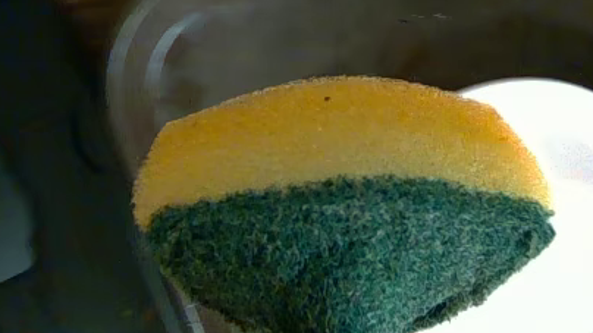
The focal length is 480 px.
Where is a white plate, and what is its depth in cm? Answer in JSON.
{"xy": [583, 263], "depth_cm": 24.2}
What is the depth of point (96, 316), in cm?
20.0
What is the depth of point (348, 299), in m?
0.065
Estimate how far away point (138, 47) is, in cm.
17.6
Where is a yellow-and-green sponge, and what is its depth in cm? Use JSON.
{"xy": [341, 214], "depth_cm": 6.2}
